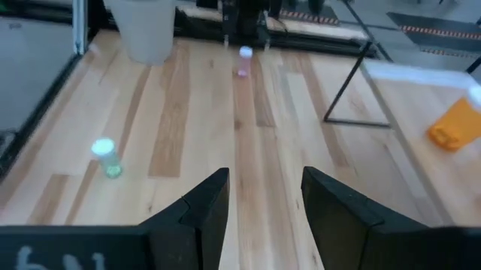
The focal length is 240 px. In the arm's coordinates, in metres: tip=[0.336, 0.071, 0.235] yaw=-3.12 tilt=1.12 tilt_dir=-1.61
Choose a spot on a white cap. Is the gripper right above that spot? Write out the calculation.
White cap: pixel (104, 146)
Going straight down, the gripper lands: below the picture
Error right in the picture ≈ -0.172 m
Error up in the picture ≈ 0.144 m
Picture right, in the arm's axes = (cos(yaw), sin(yaw)) = (cos(-3.12), sin(-3.12)) = (-1.000, -0.022)
Picture up, in the arm's axes = (-sin(yaw), cos(yaw)) = (0.022, -1.000)
Move = error right × picture right + error up × picture up = -0.172 × (-1.000, -0.022) + 0.144 × (0.022, -1.000) = (0.175, -0.140) m
Goal = tip + move = (0.336, 0.071) + (0.175, -0.140) = (0.511, -0.069) m
Distance to move = √(0.175² + (-0.140)²) = 0.224 m
Lined up (within 0.02 m)? 0.224 ≥ 0.02, so no
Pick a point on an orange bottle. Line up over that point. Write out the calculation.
Orange bottle: pixel (455, 130)
Going straight down, the gripper lands: below the picture
Error right in the picture ≈ 0.237 m
Error up in the picture ≈ 0.129 m
Picture right, in the arm's axes = (cos(yaw), sin(yaw)) = (cos(-3.12), sin(-3.12)) = (-1.000, -0.022)
Picture up, in the arm's axes = (-sin(yaw), cos(yaw)) = (0.022, -1.000)
Move = error right × picture right + error up × picture up = 0.237 × (-1.000, -0.022) + 0.129 × (0.022, -1.000) = (-0.234, -0.134) m
Goal = tip + move = (0.336, 0.071) + (-0.234, -0.134) = (0.102, -0.063) m
Distance to move = √((-0.234)² + (-0.134)²) = 0.270 m
Lined up to begin with (within 0.02 m)? 0.270 ≥ 0.02, so no
